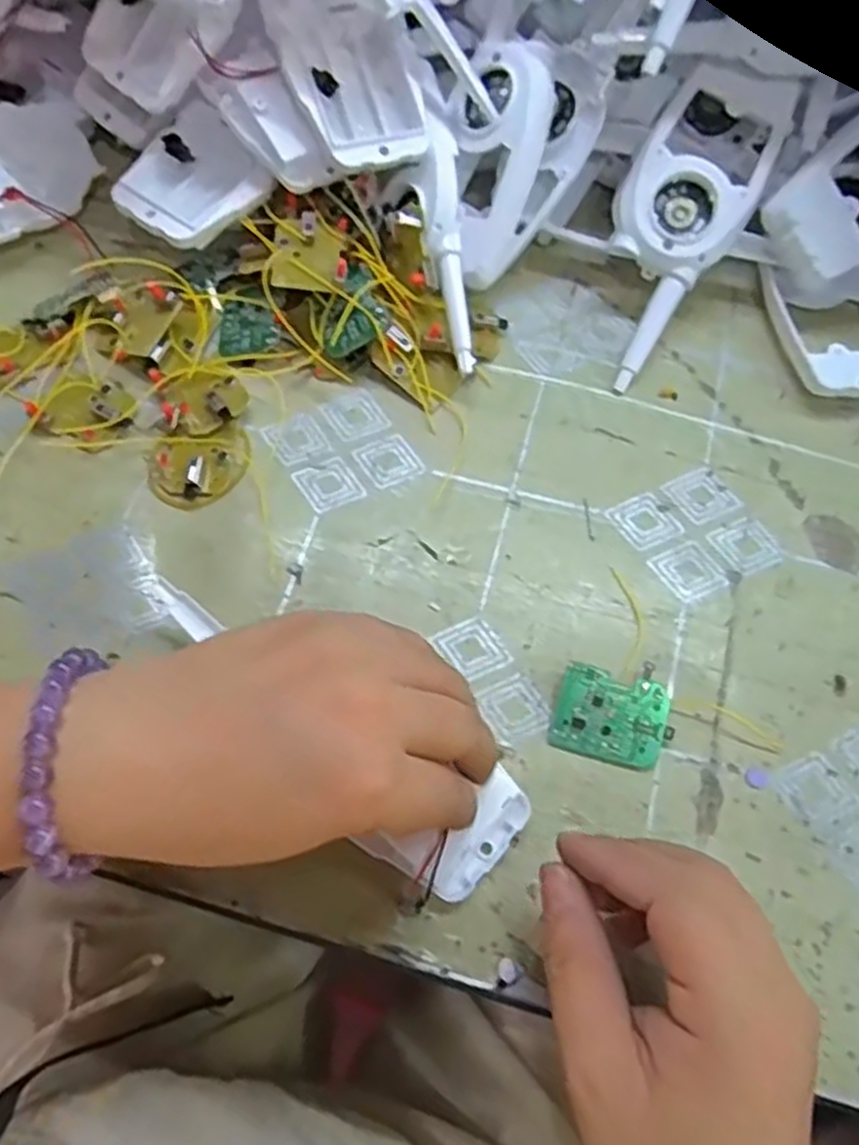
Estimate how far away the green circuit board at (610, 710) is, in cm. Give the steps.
Edge pixels: (547, 731), (674, 731)
True size ≈ 5.0 cm
Apparent size = 674 - 547 = 127 px
Focal length ≈ 780 px
Depth = focal length × true size / apparent size = 780 × 5.0 / 127 = 30.7 cm
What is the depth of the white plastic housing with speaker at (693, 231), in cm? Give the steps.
Edge pixels: (790, 79), (613, 389)
True size ≈ 17.0 cm
Apparent size = √((790 - 613)² + (389 - 79)²) = 357 px
Depth = focal length × true size / apparent size = 780 × 17.0 / 357 = 37.1 cm
